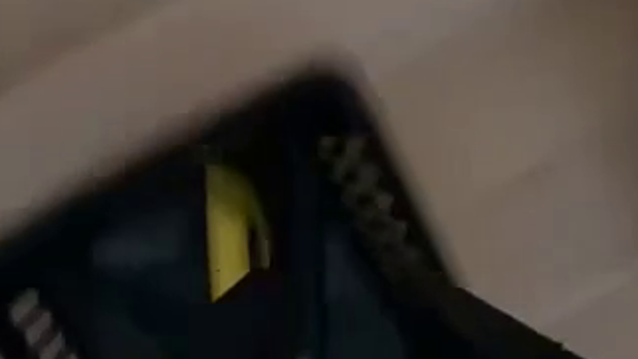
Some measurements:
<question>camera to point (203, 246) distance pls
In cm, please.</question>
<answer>18.5</answer>
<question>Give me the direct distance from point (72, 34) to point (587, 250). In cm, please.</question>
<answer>16.7</answer>
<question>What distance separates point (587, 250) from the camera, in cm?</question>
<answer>20.3</answer>
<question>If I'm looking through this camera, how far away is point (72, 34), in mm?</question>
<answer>176</answer>
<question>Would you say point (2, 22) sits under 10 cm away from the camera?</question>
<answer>no</answer>
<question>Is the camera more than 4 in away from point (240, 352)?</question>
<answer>no</answer>
